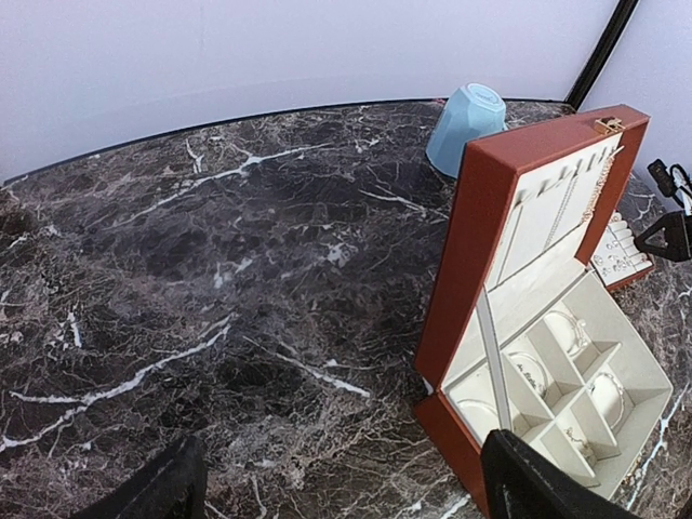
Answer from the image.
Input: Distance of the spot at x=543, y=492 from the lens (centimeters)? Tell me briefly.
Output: About 6.1 cm from the camera.
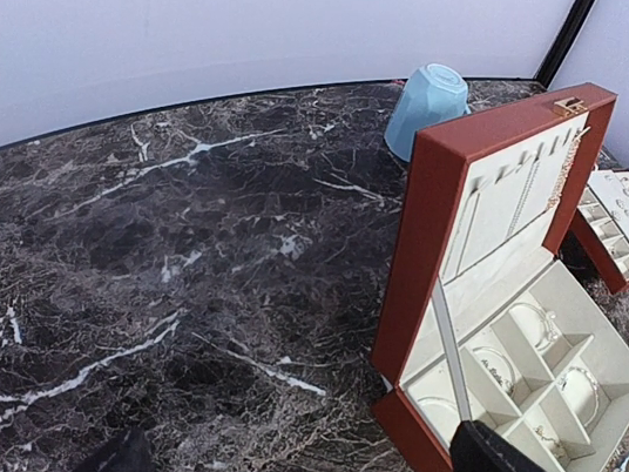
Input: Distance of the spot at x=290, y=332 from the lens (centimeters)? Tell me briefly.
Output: About 32.6 cm from the camera.
